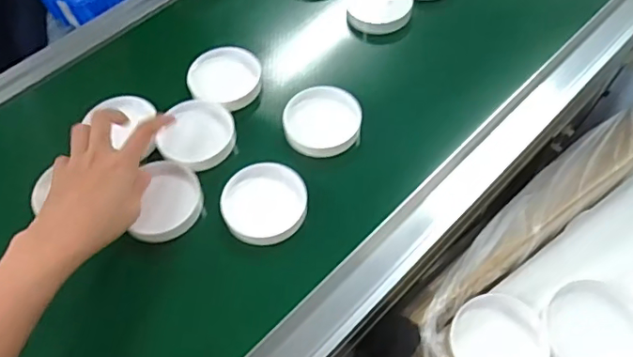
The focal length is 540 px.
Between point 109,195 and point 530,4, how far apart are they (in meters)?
1.329

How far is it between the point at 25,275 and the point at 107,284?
10.7 cm

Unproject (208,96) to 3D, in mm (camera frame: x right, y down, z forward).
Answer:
(-116, -89, 581)

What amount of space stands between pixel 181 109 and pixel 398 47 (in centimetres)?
109.1

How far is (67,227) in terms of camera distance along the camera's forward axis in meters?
0.419

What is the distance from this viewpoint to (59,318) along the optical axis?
469mm

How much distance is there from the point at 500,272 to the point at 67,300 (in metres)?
0.377

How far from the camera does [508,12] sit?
1458mm

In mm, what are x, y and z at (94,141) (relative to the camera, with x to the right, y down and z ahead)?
(-199, -33, 484)

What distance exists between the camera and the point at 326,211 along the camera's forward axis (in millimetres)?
1559

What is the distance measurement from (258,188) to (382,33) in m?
0.266

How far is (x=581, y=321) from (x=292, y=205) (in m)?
0.266

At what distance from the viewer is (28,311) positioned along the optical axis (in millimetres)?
382

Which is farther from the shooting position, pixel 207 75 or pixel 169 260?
pixel 207 75

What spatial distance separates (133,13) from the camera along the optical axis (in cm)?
67.1

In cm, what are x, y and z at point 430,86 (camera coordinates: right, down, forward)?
(32.8, -26.4, 155.3)

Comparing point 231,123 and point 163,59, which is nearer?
point 231,123

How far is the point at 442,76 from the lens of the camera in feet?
5.040

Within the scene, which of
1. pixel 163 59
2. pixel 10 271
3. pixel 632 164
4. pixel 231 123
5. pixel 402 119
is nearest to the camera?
pixel 10 271

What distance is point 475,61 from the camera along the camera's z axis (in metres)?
1.508

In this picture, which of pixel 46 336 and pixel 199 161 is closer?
pixel 46 336

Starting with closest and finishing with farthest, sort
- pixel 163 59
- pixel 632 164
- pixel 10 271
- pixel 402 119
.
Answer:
pixel 10 271 < pixel 632 164 < pixel 163 59 < pixel 402 119

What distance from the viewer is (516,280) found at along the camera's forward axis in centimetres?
47.9
